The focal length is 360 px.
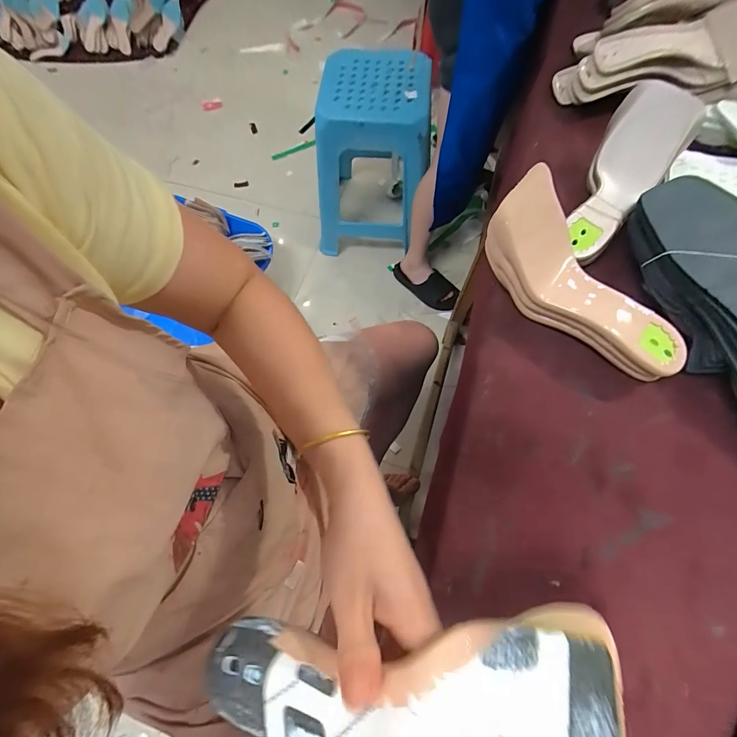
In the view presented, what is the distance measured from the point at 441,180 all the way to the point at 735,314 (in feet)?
2.591

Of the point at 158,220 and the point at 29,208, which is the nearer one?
the point at 29,208

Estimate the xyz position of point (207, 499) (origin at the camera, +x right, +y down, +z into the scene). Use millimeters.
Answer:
(-134, 109, 304)

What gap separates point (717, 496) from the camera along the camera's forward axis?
35.5cm

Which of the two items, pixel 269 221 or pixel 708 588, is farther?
pixel 269 221

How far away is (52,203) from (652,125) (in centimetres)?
58.7

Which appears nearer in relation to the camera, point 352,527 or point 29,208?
point 29,208

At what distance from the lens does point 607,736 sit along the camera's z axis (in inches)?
7.00

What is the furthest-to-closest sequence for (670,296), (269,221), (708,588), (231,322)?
(269,221), (670,296), (708,588), (231,322)

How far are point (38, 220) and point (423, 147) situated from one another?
3.117 ft

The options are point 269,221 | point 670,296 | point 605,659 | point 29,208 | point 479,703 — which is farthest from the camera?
point 269,221

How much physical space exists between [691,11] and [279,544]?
0.854 meters

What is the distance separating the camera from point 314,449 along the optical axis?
25.5 cm

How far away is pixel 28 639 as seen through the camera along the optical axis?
0.146 meters

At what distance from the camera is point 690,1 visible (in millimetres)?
470

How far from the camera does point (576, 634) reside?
195 mm

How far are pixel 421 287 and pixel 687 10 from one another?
794 millimetres

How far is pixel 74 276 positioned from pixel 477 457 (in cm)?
34.3

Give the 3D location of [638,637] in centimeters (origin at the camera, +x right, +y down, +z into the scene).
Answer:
(23.1, 23.0, 30.9)

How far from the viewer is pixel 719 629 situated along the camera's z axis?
31.1 cm

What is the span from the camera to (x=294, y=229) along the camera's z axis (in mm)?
1337

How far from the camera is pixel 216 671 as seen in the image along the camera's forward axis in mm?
228

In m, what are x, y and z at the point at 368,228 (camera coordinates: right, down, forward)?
(0.002, -0.465, 1.208)
